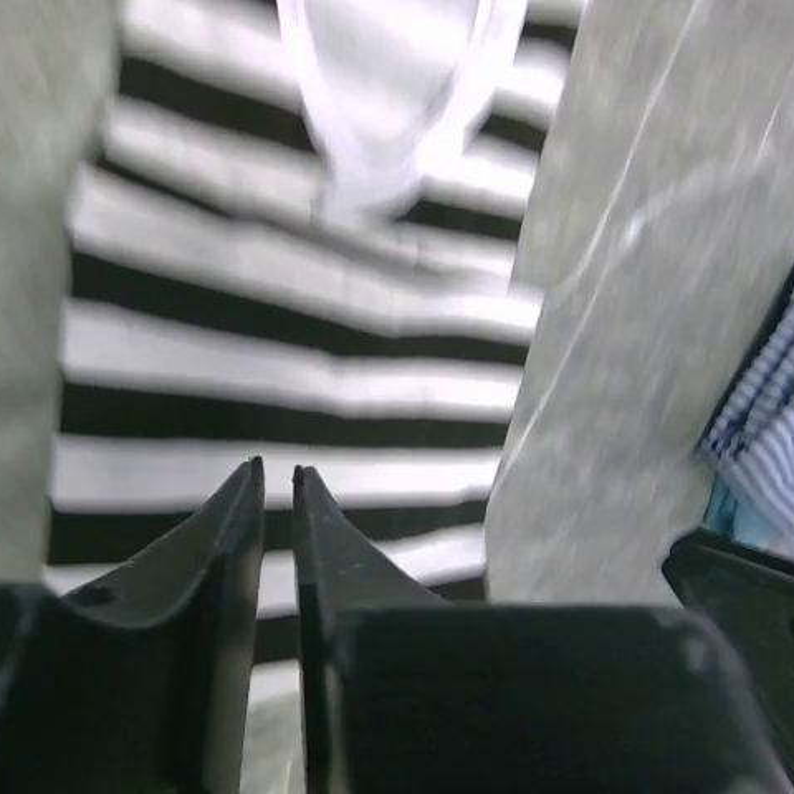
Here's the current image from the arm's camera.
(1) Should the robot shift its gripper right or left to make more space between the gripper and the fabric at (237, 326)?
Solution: right
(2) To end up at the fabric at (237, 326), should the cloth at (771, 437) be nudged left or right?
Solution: left
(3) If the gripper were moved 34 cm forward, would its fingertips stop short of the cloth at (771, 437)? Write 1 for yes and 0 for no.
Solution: 0
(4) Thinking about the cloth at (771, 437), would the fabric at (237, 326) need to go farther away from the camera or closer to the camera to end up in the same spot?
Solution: farther
